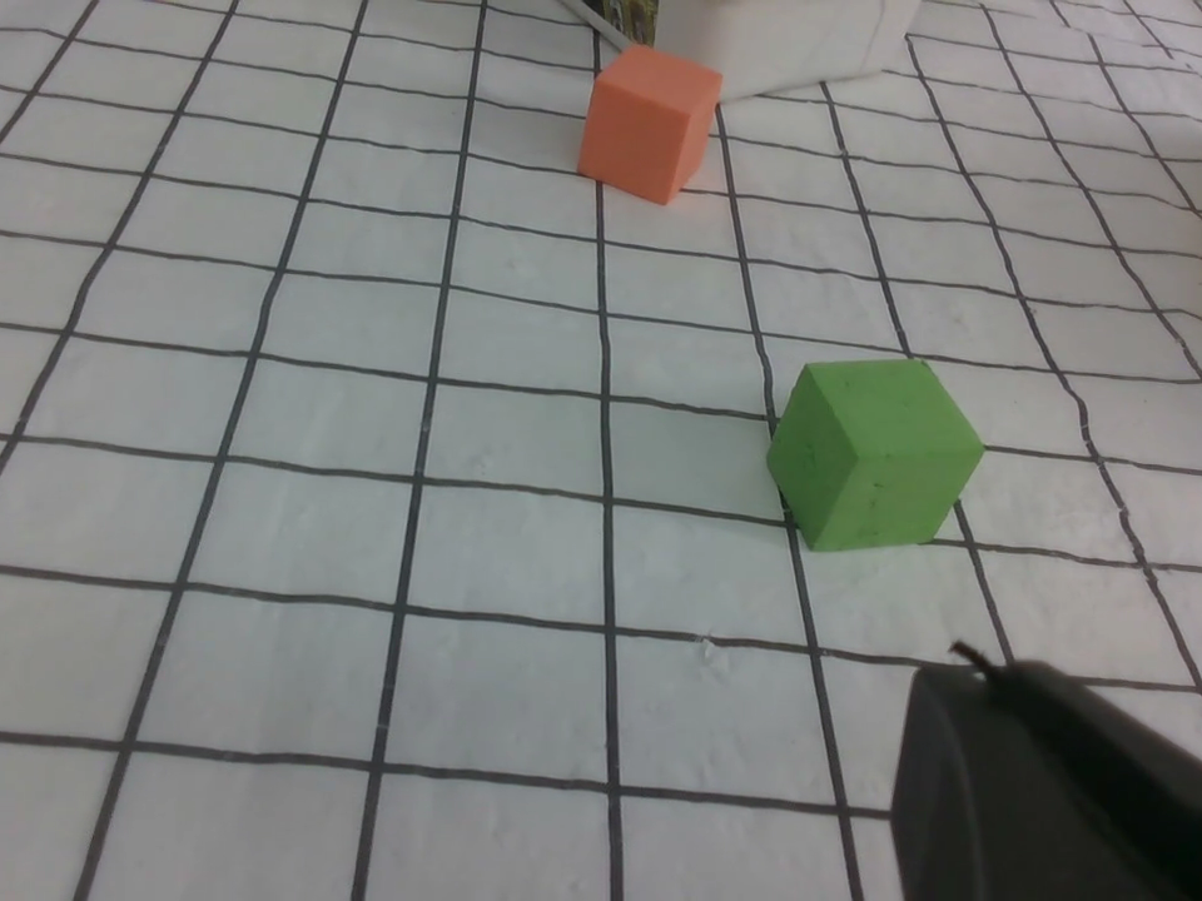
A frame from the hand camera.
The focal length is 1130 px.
**Could a parallel gripper set to 3.5 inches close around the green cube? Return a boolean.**
true

**The green cube is how far from the camera, in inches?**
roughly 10.7 inches

